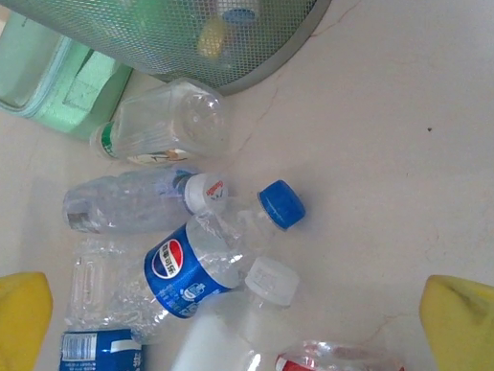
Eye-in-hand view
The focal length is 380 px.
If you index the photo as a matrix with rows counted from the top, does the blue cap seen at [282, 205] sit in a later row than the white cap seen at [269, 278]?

no

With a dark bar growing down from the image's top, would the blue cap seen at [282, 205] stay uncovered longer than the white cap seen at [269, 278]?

no

